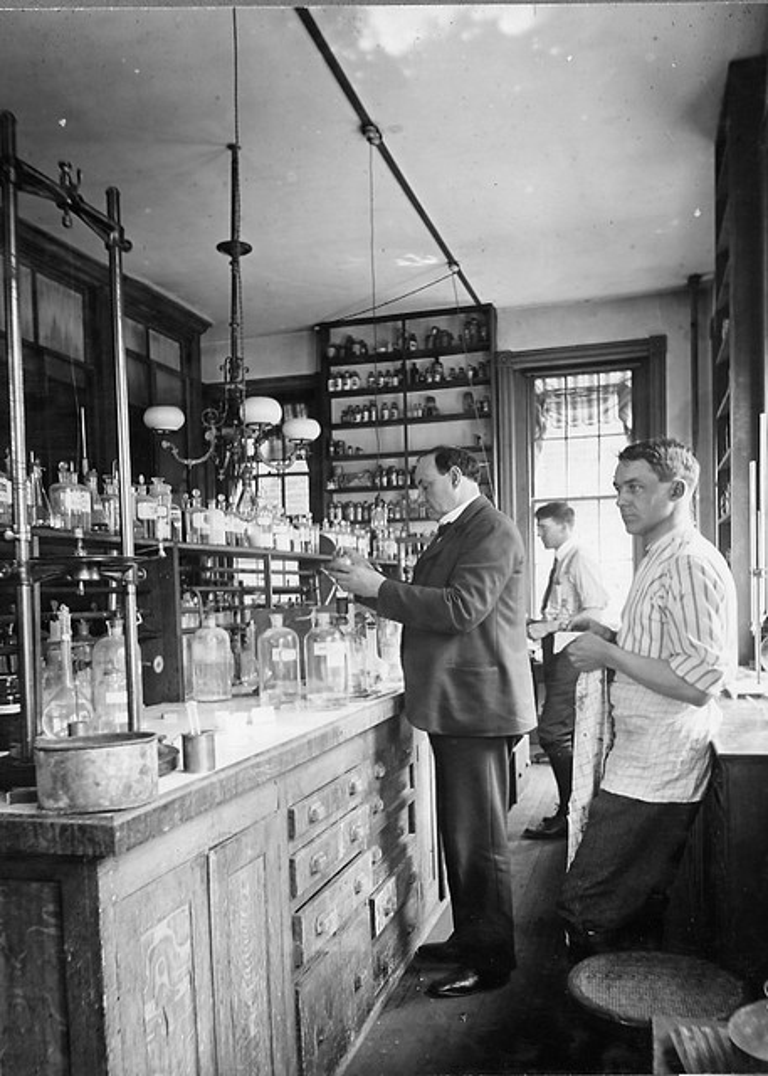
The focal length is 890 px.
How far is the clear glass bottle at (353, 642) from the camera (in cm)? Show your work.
Edge pixels: (349, 600), (355, 698)
True span ≈ 34.0 cm
Span in the image = √((355 − 349)² + (698 − 600)²) = 98 px
Distance from the camera = focal length × true span / span in the image = 890 × 34.0 / 98 = 308.8 cm
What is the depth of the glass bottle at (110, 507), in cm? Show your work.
Edge pixels: (108, 475), (111, 534)
True span ≈ 19.6 cm
Span in the image = √((111 − 108)² + (534 − 475)²) = 59 px
Distance from the camera = focal length × true span / span in the image = 890 × 19.6 / 59 = 295.7 cm
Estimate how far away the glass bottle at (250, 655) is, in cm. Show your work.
Edge pixels: (248, 621), (250, 691)
True span ≈ 25.7 cm
Span in the image = √((250 − 248)² + (691 − 621)²) = 70 px
Distance from the camera = focal length × true span / span in the image = 890 × 25.7 / 70 = 326.8 cm
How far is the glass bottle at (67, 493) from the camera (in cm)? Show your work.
Edge pixels: (68, 464), (67, 529)
True span ≈ 19.1 cm
Span in the image = √((68 − 67)² + (529 − 464)²) = 65 px
Distance from the camera = focal length × true span / span in the image = 890 × 19.1 / 65 = 261.5 cm
